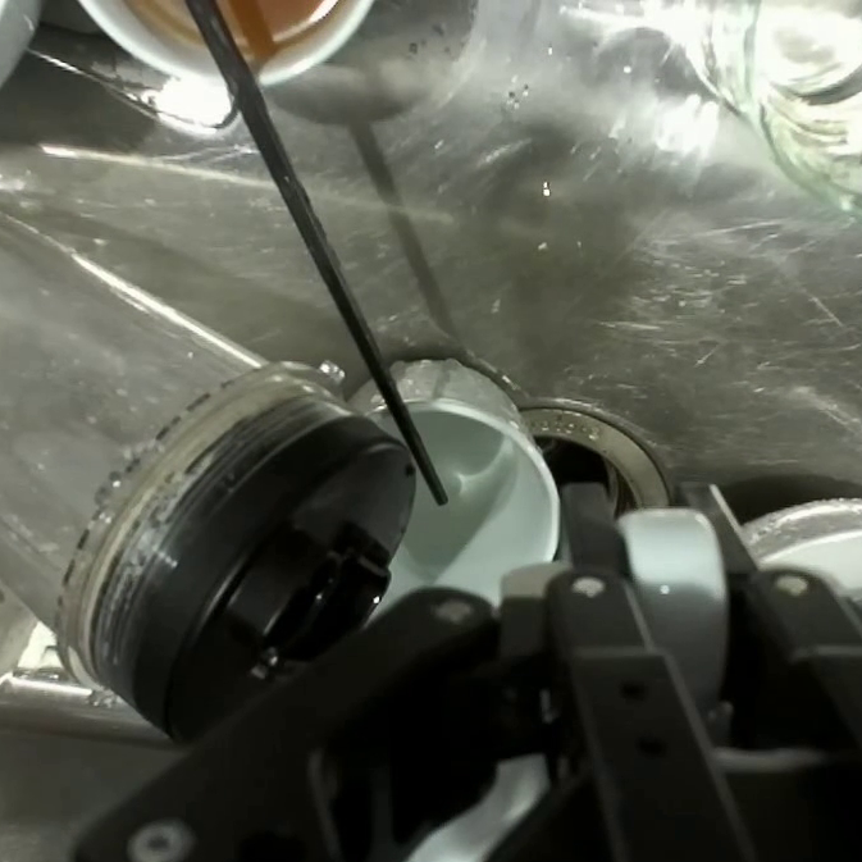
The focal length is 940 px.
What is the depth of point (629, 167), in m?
0.34
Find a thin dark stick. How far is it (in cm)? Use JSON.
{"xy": [217, 49], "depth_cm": 24.6}
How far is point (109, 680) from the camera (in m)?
0.23
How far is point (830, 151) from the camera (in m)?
0.25
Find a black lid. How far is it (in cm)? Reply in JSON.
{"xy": [273, 584], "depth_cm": 21.8}
